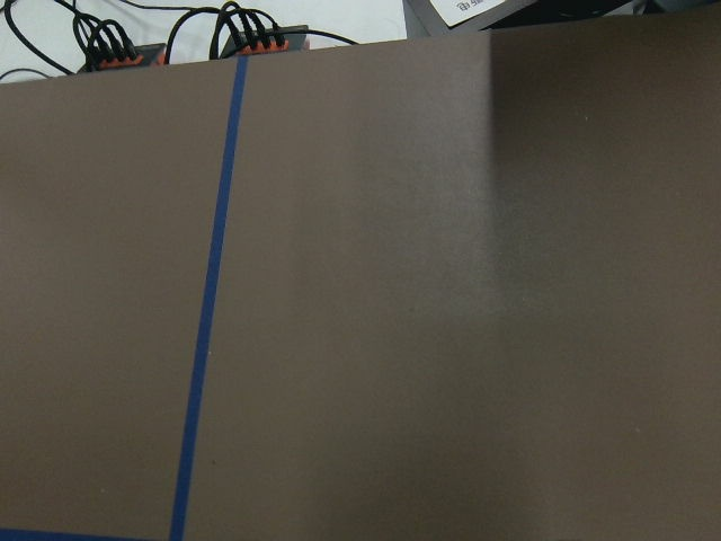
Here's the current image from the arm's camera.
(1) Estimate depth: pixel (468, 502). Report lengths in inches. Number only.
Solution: 13.0
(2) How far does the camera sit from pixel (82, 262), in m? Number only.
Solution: 0.432
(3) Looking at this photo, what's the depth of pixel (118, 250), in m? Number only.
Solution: 0.429
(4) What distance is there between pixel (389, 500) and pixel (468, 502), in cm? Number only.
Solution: 5.0
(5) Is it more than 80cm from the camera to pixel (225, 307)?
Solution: no
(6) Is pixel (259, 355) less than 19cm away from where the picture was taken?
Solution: no
